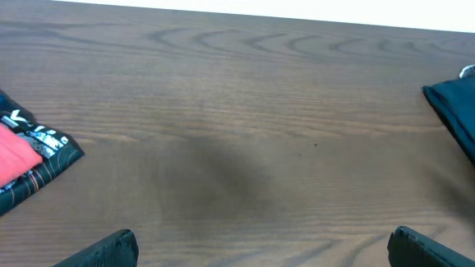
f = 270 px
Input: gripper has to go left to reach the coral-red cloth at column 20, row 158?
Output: Yes
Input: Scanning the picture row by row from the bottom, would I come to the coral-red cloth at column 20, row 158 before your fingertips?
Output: No
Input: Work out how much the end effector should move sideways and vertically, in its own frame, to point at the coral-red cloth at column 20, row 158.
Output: Left 29.0 cm, down 7.7 cm
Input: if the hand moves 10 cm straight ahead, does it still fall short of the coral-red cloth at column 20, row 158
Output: Yes
